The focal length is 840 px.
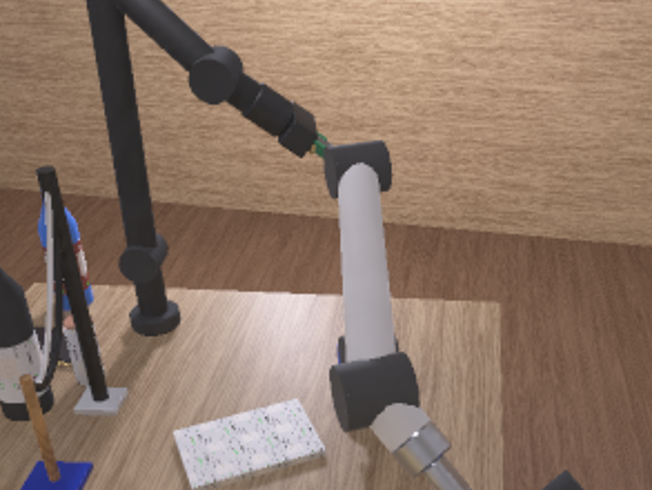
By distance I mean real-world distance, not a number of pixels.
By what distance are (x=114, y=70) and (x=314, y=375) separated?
2.131 ft

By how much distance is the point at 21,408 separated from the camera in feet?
4.95

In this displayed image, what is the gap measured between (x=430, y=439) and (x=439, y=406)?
1.783ft

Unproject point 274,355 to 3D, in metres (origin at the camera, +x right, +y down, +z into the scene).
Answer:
(-0.101, 0.219, 1.663)

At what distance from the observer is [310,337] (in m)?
1.71

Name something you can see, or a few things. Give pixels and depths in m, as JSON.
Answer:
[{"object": "book", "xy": [248, 444], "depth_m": 1.407}]

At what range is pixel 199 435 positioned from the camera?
143.6cm

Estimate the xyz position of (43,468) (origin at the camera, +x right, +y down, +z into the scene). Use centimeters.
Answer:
(-45.7, 36.5, 138.2)

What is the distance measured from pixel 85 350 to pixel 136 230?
0.917 feet

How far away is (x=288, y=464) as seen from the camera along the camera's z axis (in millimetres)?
1368

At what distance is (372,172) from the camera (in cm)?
129.0

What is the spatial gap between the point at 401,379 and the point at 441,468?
0.370 ft

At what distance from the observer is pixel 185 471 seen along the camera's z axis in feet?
4.51

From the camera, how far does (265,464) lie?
1.36m

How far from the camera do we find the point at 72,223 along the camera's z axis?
1.79 metres
